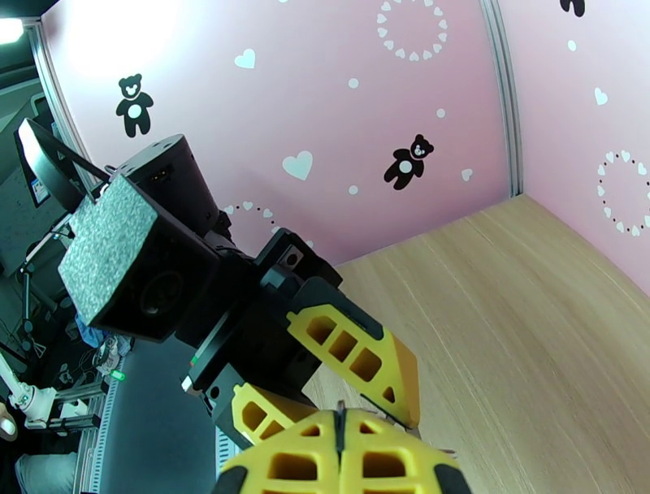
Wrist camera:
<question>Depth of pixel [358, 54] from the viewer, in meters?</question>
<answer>It's roughly 0.636 meters from the lens.</answer>
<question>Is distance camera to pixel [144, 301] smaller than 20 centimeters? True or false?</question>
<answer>True.</answer>
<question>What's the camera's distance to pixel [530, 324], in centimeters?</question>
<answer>51.9 centimeters, roughly.</answer>
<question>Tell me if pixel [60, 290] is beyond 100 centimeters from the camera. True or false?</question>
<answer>True.</answer>
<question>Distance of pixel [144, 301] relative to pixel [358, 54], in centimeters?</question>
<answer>About 70.9 centimeters apart.</answer>
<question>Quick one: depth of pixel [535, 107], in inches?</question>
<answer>26.2 inches.</answer>
